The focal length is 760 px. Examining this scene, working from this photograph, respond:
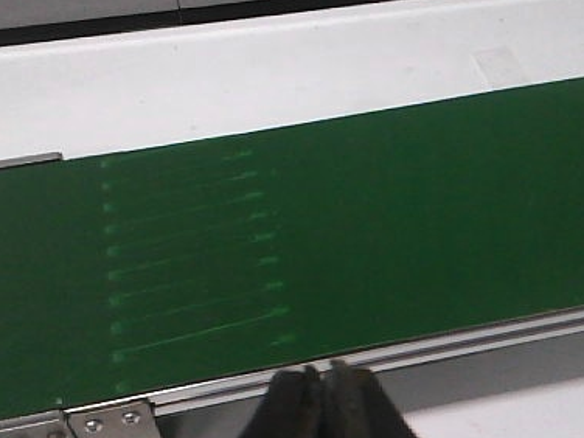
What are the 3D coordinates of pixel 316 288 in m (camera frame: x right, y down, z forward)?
(0.011, 0.032, 0.351)

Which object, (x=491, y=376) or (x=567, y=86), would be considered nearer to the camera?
(x=491, y=376)

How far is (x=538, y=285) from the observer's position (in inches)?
13.58

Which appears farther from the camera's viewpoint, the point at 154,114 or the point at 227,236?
the point at 154,114

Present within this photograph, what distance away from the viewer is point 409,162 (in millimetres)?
401

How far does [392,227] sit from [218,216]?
0.087 m

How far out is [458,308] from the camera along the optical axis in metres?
0.339

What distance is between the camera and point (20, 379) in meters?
0.326

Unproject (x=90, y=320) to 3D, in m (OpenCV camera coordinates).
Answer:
(-0.090, 0.046, 0.345)

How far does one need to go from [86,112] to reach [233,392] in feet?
0.917

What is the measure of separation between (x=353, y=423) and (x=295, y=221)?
11.12 inches

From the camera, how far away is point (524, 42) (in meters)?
0.575

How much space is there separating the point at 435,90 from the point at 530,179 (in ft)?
0.565

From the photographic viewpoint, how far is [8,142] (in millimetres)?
520

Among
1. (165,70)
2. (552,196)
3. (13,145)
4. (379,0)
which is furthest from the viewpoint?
(379,0)

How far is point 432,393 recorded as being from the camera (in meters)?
0.388

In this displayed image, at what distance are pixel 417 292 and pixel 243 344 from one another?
0.271 feet

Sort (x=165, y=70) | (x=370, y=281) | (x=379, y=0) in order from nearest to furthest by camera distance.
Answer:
(x=370, y=281), (x=165, y=70), (x=379, y=0)

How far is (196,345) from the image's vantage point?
333 millimetres

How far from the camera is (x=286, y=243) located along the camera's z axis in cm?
36.9

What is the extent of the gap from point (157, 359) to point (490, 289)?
15.2 centimetres

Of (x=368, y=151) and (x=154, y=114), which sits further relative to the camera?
(x=154, y=114)

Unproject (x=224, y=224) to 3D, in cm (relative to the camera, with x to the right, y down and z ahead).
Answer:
(-3.3, 0.3, 37.8)
